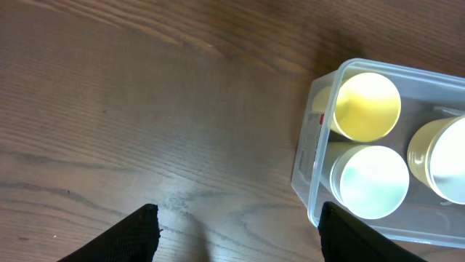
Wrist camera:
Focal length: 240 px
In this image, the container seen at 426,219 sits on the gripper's right.
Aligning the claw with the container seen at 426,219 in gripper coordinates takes 31 cm to the right and 22 cm down.
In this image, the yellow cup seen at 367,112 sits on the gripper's right.
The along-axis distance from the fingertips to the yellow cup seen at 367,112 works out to 21 cm.
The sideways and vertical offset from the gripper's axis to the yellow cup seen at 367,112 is 17 cm to the right and 4 cm down.
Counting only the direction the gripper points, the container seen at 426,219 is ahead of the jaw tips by 21 cm.
